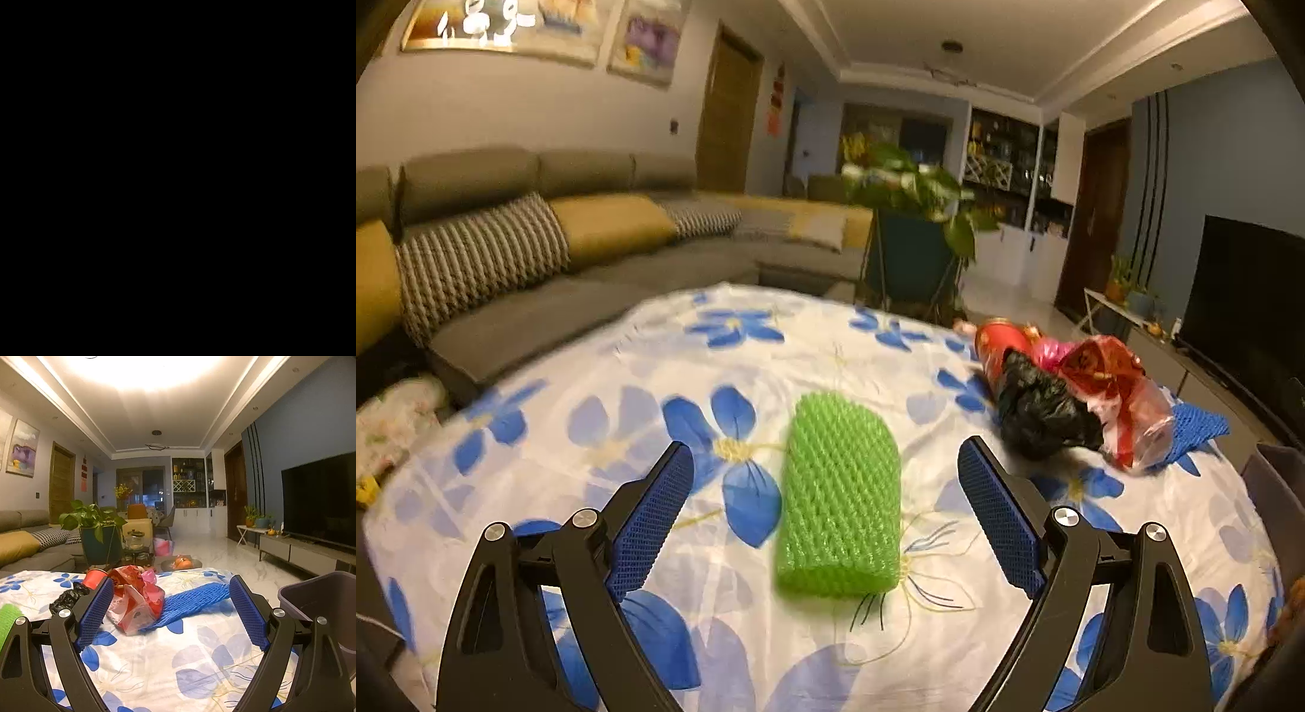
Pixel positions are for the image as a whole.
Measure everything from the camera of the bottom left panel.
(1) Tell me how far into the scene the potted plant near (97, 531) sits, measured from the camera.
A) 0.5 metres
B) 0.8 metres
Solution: A
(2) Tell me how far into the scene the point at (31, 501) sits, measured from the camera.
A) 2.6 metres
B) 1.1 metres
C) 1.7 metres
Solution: C
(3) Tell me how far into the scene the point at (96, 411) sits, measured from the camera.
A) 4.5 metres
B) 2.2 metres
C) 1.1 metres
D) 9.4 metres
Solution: B
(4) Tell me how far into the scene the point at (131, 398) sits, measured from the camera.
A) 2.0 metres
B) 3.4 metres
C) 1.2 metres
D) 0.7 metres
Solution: A
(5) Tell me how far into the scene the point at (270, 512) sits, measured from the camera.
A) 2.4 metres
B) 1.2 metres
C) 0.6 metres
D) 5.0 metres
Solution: A
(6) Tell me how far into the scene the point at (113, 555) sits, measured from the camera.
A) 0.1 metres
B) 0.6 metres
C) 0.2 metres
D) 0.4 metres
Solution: B
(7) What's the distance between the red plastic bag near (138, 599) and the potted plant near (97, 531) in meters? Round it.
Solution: 0.4 metres.
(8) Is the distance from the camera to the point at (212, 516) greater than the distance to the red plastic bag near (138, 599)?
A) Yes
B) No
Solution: A
